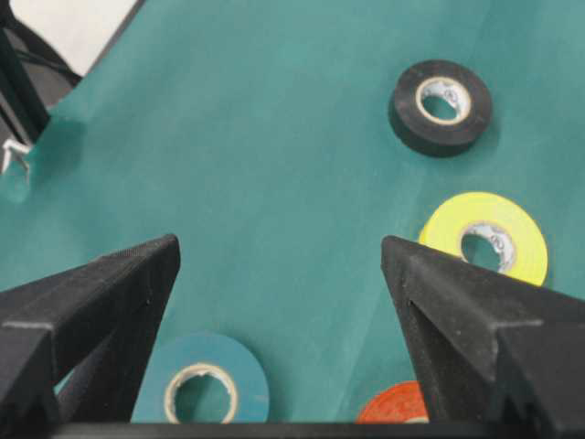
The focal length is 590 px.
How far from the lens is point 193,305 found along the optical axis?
0.343 metres

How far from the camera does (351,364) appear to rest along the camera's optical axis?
33.8 cm

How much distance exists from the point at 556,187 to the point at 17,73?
33.5cm

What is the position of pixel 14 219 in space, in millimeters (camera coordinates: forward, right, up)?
(353, -165, 5)

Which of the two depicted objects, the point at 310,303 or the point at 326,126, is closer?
the point at 310,303

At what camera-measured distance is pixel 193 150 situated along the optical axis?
15.02 inches

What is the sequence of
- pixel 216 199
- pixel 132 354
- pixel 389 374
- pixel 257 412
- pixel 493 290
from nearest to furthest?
pixel 493 290 < pixel 132 354 < pixel 257 412 < pixel 389 374 < pixel 216 199

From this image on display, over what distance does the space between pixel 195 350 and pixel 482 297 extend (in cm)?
23.9

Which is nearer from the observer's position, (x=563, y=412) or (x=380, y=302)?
(x=563, y=412)

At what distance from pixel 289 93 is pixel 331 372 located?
0.189 meters

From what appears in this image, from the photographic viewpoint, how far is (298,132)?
394 mm

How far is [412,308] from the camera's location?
5.20 inches

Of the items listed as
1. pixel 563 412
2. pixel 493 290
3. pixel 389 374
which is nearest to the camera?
pixel 563 412

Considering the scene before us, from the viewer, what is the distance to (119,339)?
127 mm

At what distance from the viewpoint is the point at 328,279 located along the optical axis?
1.169ft

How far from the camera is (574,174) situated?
0.400 m

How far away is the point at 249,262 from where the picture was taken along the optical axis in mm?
356

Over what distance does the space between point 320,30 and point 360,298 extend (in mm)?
201

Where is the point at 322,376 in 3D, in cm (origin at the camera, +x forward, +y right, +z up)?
(33.4, 1.8, -8.4)

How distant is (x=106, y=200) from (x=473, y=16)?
0.301 m

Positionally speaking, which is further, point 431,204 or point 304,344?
point 431,204

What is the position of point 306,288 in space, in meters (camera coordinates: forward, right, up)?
(0.353, 0.010, -0.036)

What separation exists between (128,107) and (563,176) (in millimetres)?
295
